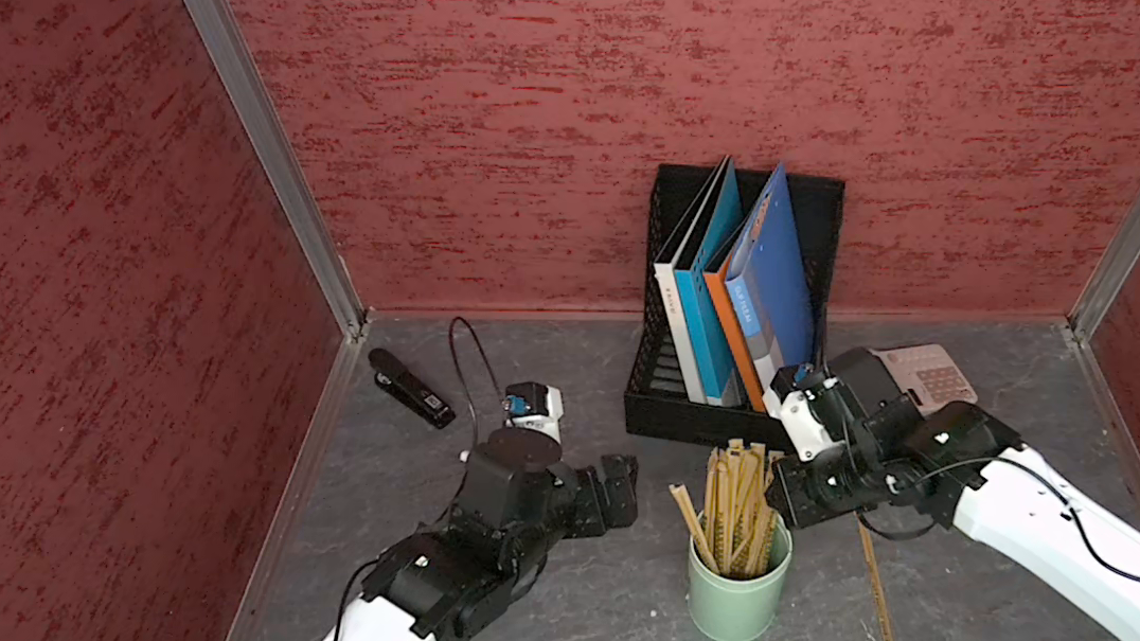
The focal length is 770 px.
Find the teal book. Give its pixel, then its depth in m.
(725, 220), 0.925 m
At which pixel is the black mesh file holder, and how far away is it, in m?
(657, 394), 1.154 m
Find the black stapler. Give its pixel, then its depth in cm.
(389, 369), 111.2 cm
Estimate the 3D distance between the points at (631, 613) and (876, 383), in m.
0.472
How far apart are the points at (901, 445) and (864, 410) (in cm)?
5.3
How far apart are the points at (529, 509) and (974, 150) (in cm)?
78.6
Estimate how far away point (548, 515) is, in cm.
64.7
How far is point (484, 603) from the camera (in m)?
0.545
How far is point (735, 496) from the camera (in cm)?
82.4
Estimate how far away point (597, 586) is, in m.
0.938
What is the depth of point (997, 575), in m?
0.956
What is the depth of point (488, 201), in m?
1.094
